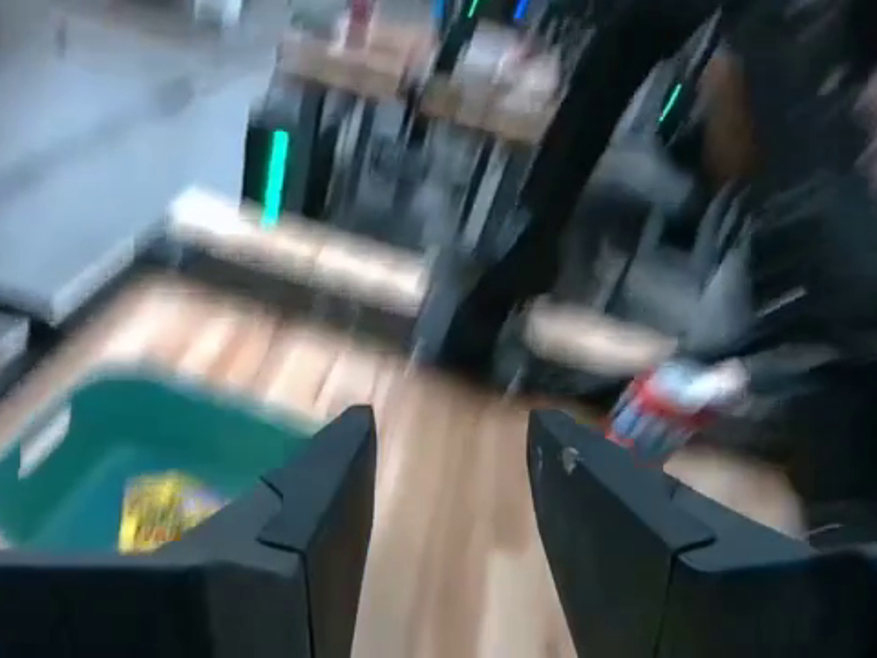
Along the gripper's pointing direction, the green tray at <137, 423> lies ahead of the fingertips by 30 cm.
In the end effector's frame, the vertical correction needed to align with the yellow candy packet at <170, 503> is 19 cm down.
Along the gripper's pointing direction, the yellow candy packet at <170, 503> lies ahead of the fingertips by 24 cm.
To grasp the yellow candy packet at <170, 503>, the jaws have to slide left.
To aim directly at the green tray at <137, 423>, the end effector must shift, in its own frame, down.
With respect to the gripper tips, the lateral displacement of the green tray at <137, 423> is 21 cm to the left.
